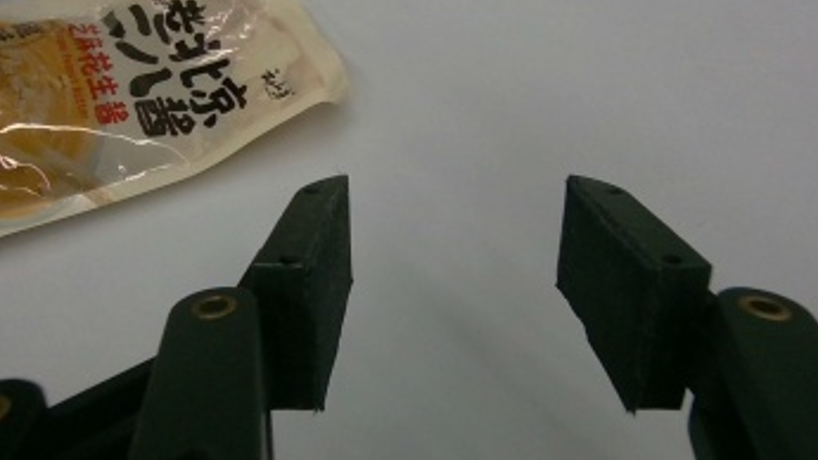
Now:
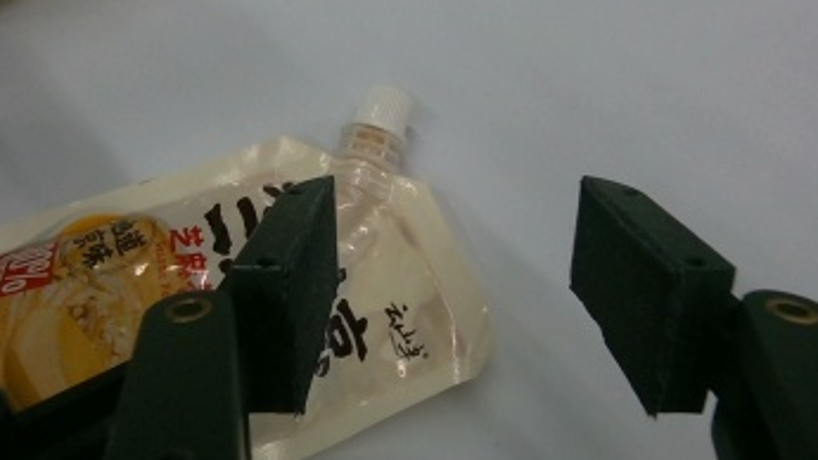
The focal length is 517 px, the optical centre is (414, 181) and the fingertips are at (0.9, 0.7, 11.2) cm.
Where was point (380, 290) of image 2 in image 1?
[257, 65]
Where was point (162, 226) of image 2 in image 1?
[60, 23]
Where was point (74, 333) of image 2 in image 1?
out of view
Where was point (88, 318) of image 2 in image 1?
out of view
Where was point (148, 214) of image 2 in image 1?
[46, 18]
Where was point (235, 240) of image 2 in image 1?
[129, 31]
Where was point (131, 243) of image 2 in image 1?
[31, 31]
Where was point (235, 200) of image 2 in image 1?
[127, 6]
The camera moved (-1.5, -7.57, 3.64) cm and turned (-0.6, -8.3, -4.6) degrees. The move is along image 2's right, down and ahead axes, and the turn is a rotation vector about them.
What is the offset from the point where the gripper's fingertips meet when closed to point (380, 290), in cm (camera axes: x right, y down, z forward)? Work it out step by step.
Same point in image 1: (257, 65)
Lens distortion: small
Corrected for the turn = (257, 65) rotated by (0.6, 8.3, 4.6) degrees = (345, 54)
Shift in y = 54 - 290 = -236 px
Pixels from centre = 54 - 181 = -127 px
Depth = (focal length · move down - pixels from centre · move ahead) / shift = (517 · (-7.57) - (-127) · 3.64) / (-236) = (-3913.69 - (-462.28)) / (-236) = -3451.41 / (-236) = 14.6 cm
Right of the camera = (x - centre x) · depth / focal length = (380 - 414) · 14.6 / 517 = -1.0 cm
Down from the camera = (y - centre y) · depth / focal length = (290 - 181) · 14.6 / 517 = 3.1 cm
Offset = (right, down, depth) - fingertips = (-1.0, 3.1, 14.6) - (0.9, 0.7, 11.2) = (-1.9, 2.4, 3.4) cm
Between the fingers? no
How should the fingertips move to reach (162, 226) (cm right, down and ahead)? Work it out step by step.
Same point in image 1: (60, 23)
Lens distortion: small
Corrected for the turn = (60, 23) rotated by (0.6, 8.3, 4.6) degrees = (172, 7)
Shift in y = 7 - 226 = -219 px
Pixels from centre = 7 - 181 = -174 px
Depth = (focal length · move down - pixels from centre · move ahead) / shift = (517 · (-7.57) - (-174) · 3.64) / (-219) = (-3913.69 - (-633.36)) / (-219) = -3280.33 / (-219) = 15.0 cm
Right of the camera = (x - centre x) · depth / focal length = (162 - 414) · 15.0 / 517 = -7.3 cm
Down from the camera = (y - centre y) · depth / focal length = (226 - 181) · 15.0 / 517 = 1.3 cm
Offset = (right, down, depth) - fingertips = (-7.3, 1.3, 15.0) - (0.9, 0.7, 11.2) = (-8.2, 0.6, 3.8) cm
Between the fingers? no
